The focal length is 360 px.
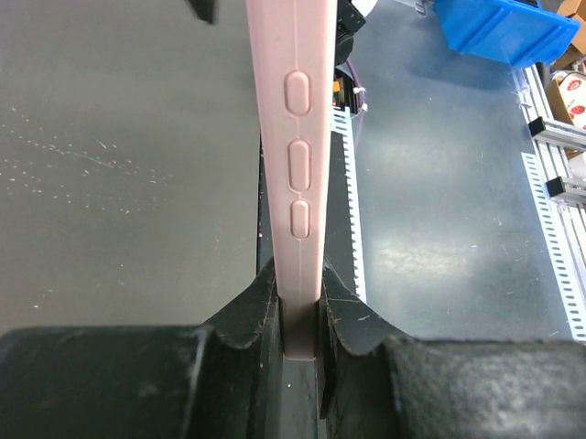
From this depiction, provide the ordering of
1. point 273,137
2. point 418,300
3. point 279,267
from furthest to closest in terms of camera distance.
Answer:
1. point 418,300
2. point 279,267
3. point 273,137

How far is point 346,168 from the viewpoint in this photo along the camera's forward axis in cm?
46.9

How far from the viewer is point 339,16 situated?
0.356 meters

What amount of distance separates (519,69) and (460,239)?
471mm

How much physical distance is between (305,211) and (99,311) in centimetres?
31.2

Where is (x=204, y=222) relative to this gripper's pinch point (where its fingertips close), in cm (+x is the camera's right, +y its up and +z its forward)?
(-10.0, 1.6, 23.0)

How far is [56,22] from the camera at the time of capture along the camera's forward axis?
399 millimetres

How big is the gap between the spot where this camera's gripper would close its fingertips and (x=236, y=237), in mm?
247

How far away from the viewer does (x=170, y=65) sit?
43.4 centimetres

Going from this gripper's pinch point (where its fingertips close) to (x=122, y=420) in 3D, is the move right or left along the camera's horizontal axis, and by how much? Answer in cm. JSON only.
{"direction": "left", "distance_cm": 1.6}

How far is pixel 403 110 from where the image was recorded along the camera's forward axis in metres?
0.553

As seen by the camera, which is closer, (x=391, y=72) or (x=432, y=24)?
(x=391, y=72)

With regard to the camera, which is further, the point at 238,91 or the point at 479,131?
the point at 479,131

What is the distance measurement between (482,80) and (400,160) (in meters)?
0.309

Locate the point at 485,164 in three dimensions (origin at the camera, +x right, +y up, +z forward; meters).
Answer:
(0.308, 0.092, 0.581)

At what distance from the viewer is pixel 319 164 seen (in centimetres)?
6.5

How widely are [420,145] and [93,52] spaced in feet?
1.465

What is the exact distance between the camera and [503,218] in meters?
0.549

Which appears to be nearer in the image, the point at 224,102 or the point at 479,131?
the point at 224,102

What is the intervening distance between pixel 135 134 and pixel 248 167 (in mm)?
127

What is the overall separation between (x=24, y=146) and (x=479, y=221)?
56.9 centimetres

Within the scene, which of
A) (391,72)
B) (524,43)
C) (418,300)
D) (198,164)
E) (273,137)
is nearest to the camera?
(273,137)

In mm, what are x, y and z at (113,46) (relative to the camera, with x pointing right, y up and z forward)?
(-215, 204, 415)

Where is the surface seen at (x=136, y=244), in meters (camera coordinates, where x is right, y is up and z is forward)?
(-0.157, -0.024, 0.347)

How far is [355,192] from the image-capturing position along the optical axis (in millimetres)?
461

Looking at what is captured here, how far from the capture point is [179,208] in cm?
37.5

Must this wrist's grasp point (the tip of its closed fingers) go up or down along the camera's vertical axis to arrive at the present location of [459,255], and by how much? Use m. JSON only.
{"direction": "down", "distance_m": 0.029}
